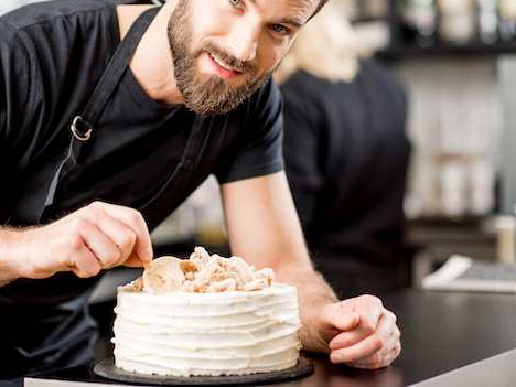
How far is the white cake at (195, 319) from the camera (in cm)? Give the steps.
Opposite edges: (114, 311), (299, 311)
Real size ≈ 21.5 cm
Size in the image = 299 - 114 = 185 px
Focal length ≈ 900 px
Depth = focal length × real size / size in the image = 900 × 21.5 / 185 = 104.6 cm
